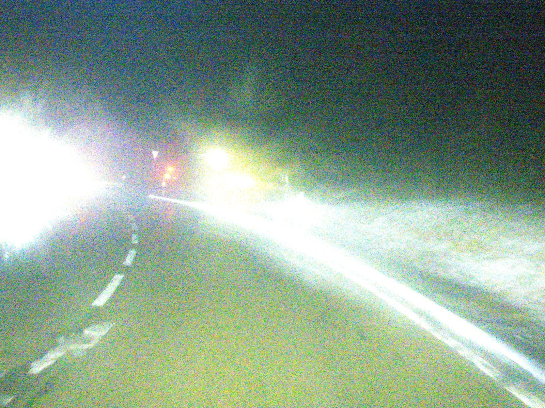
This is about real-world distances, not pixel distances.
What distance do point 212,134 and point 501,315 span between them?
44849 mm

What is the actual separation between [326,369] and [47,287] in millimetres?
6920

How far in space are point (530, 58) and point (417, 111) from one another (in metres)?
9.98

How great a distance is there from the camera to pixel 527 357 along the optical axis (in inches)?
376

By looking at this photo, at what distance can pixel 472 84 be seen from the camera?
36.2 metres

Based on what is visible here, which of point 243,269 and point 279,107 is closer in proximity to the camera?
point 243,269

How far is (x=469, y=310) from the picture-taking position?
13.1 metres

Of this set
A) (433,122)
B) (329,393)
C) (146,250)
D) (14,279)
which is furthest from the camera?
(433,122)

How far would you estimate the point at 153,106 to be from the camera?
187 feet

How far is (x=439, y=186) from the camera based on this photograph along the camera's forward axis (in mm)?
34518

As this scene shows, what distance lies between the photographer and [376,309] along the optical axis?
1378 centimetres

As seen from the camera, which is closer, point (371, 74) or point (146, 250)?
point (146, 250)

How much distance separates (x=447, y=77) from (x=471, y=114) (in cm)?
297

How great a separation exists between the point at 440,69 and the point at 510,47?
6534 millimetres

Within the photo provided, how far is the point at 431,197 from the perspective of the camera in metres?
34.6

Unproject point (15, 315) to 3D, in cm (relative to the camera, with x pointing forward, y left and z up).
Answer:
(1295, 285, -123)

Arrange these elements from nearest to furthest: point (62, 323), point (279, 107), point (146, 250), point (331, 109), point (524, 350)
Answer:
point (524, 350), point (62, 323), point (146, 250), point (331, 109), point (279, 107)

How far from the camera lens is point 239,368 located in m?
9.45

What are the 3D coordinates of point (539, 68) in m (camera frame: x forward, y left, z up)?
(27.98, -6.42, 3.24)

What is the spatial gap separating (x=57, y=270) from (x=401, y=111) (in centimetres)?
2378

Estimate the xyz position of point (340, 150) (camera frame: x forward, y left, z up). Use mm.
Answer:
(48151, -2800, 2196)

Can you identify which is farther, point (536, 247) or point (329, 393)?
point (536, 247)

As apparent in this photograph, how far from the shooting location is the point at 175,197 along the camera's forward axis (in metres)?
57.4
